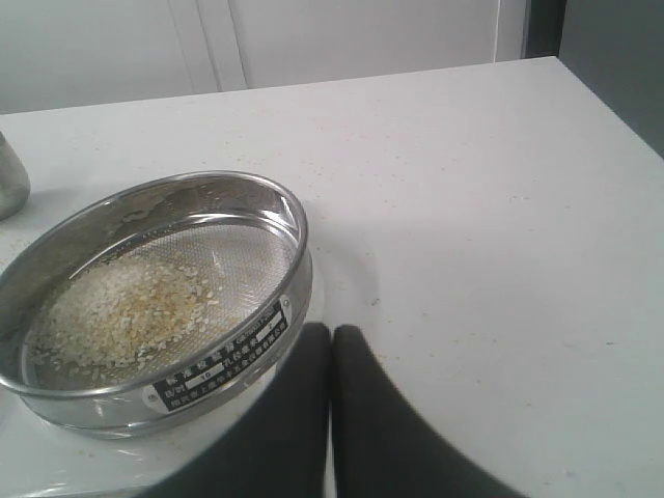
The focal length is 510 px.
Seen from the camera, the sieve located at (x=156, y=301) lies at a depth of 34 centimetres.
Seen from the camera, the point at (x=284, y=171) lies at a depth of 52 centimetres.
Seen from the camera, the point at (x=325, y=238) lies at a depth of 42 centimetres.
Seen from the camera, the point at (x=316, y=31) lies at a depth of 96 centimetres.
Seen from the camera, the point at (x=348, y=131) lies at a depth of 57 centimetres.
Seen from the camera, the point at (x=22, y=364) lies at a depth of 33 centimetres.
